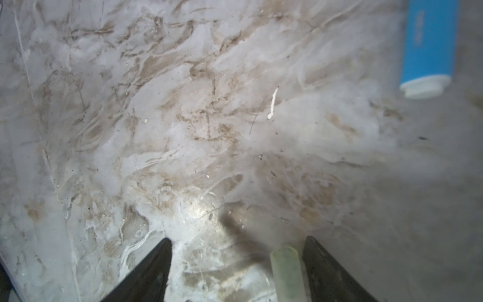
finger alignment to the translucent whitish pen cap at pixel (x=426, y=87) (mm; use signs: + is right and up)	81, 78
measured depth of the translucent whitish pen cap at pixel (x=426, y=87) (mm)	73
